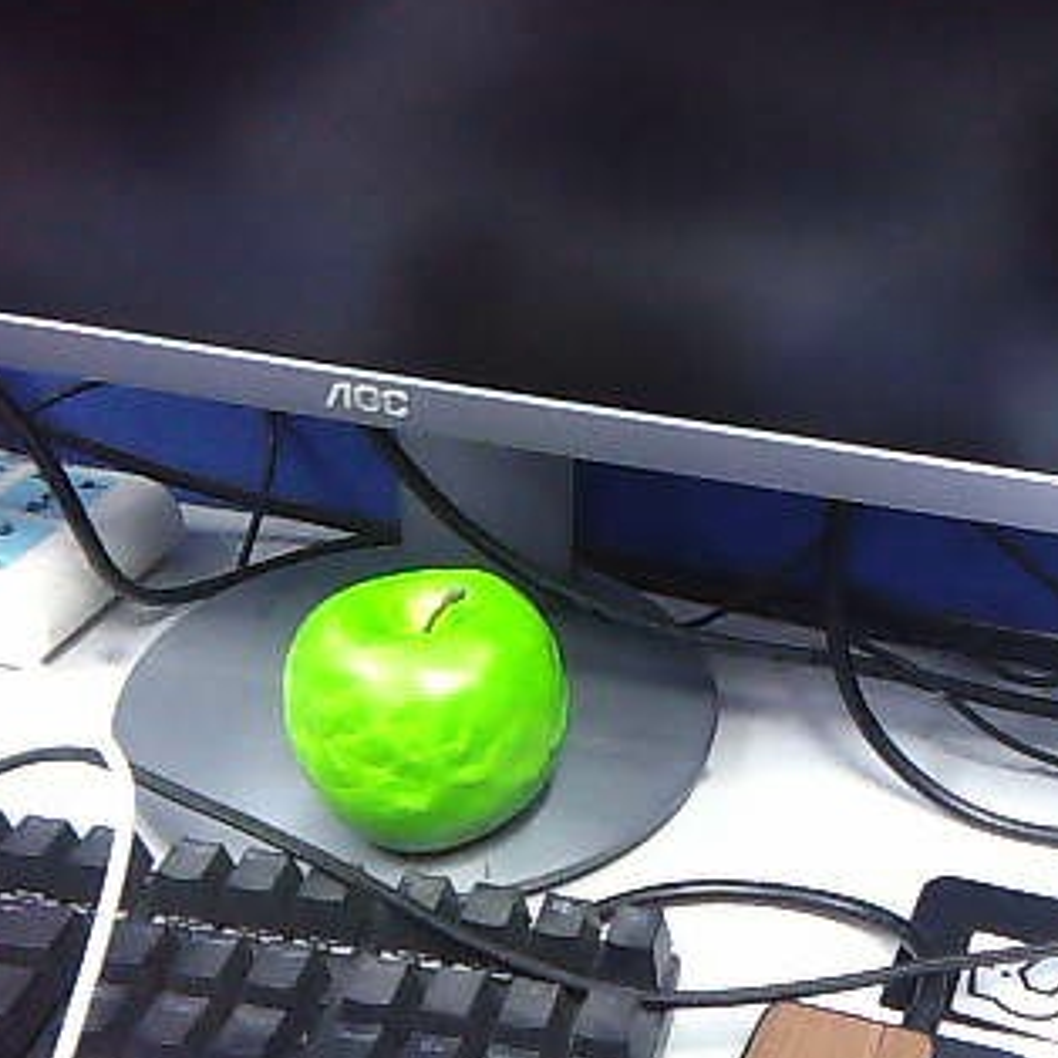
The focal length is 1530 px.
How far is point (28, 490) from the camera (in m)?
0.577
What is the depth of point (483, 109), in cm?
38.1
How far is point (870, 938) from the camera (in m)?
0.453
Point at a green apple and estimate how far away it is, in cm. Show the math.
Position in the image: (426, 675)
Endpoints: (297, 751), (559, 664)
Size in pixels = sqrt((559 - 297)^2 + (751 - 664)^2) = 276 px
Real size ≈ 7.5 cm
Depth = focal length * real size / size in pixels = 1530 * 7.5 / 276 = 41.6 cm
